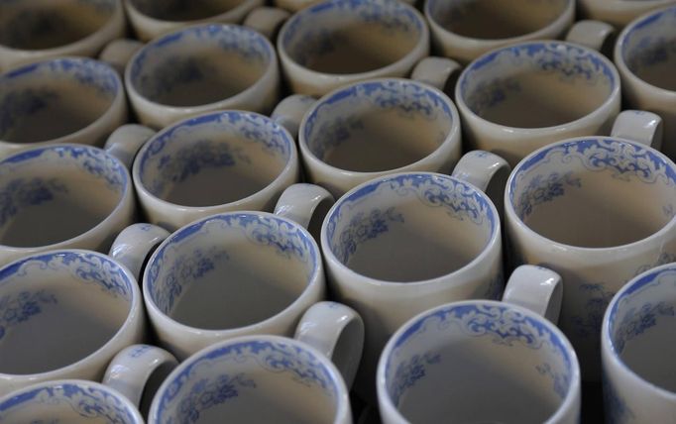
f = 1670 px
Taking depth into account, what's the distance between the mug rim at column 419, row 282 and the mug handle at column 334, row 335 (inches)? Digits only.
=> 1.8
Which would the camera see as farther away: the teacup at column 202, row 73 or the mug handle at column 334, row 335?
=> teacup
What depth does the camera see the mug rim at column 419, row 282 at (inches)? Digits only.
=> 29.5
